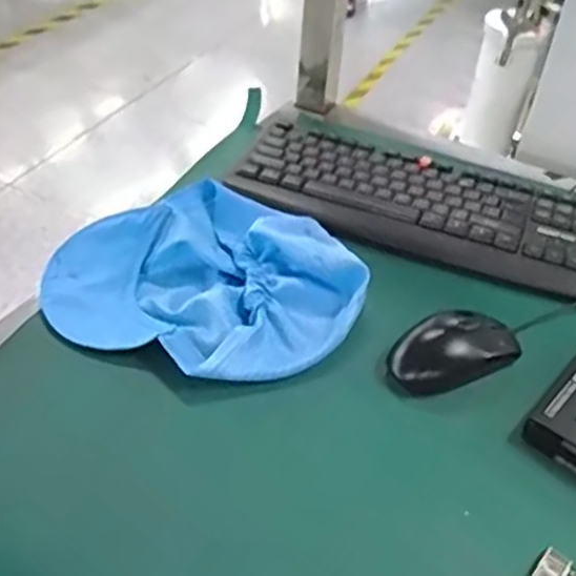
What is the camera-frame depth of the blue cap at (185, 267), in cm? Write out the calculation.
Edges: (57, 249), (350, 331)
Physical size across the line of sight ≈ 25.6 cm
Size in pixels = sqrt((350 - 57)^2 + (331 - 249)^2) = 304 px
Focal length ≈ 740 px
Depth = focal length * physical size / size in pixels = 740 * 25.6 / 304 = 62.3 cm
